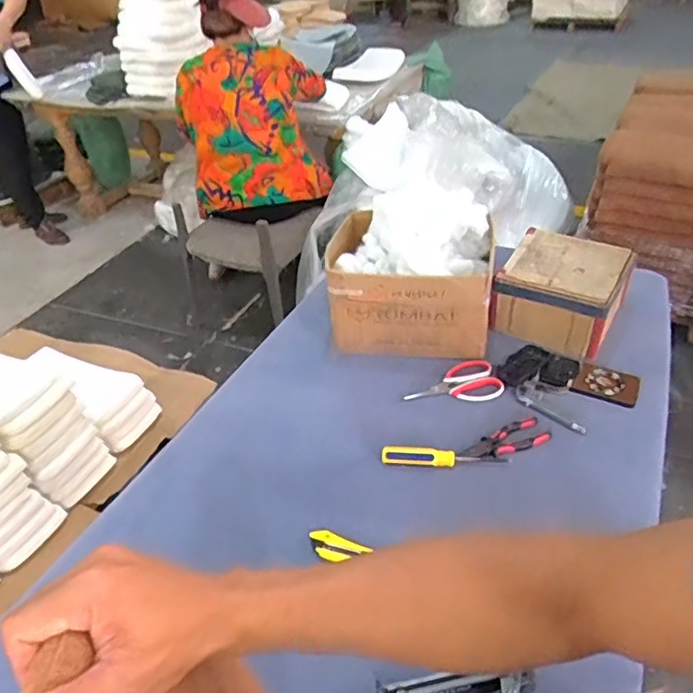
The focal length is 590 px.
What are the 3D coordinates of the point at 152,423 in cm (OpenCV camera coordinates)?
(-63.8, 25.3, 193.5)

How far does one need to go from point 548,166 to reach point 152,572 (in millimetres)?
2504

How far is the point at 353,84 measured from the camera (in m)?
2.64

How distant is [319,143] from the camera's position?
100.59 inches

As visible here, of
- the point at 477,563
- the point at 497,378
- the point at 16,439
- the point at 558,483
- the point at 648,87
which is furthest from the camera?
the point at 648,87

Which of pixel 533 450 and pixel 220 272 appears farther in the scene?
pixel 220 272

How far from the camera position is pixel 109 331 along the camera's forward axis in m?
2.64

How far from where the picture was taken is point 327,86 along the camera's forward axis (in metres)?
2.58

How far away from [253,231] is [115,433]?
32.93 inches

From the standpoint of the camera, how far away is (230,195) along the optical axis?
2.30 meters

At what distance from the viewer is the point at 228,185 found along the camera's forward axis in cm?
227.6

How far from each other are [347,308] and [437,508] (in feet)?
1.32

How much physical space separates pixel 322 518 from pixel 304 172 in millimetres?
1713

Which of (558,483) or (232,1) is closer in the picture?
(558,483)

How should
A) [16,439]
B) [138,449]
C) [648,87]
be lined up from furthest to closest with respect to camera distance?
1. [648,87]
2. [138,449]
3. [16,439]

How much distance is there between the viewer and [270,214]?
236.4 centimetres

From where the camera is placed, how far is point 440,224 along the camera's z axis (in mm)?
1151

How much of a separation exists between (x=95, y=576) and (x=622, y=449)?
0.84 metres

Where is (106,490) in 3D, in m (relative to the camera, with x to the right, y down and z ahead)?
(-0.718, 0.432, 1.765)

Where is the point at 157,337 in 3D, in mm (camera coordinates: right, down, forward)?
(-822, -39, 2564)

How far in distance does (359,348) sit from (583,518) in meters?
0.50

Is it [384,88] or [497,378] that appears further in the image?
[384,88]

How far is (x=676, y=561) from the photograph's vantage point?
329 millimetres
